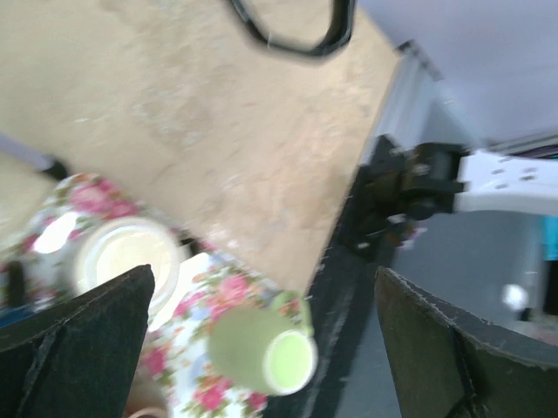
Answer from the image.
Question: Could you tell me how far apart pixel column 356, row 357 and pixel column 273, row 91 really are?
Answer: 0.376 m

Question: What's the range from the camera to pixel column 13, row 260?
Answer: 0.314 m

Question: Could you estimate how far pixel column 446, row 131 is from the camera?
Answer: 0.695 m

